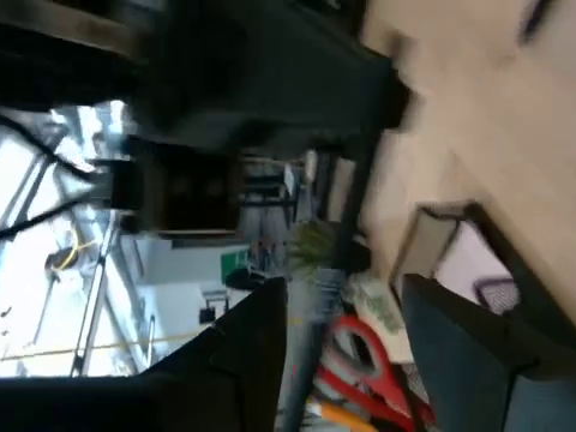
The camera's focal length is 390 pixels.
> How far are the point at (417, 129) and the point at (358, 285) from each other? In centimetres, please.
22.8 centimetres
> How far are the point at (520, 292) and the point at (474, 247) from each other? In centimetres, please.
6.4 centimetres
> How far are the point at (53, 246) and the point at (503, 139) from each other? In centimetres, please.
457.1 centimetres
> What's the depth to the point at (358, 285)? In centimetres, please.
52.7 centimetres
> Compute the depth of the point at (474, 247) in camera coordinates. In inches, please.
11.8 inches
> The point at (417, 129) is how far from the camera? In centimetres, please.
40.0 centimetres
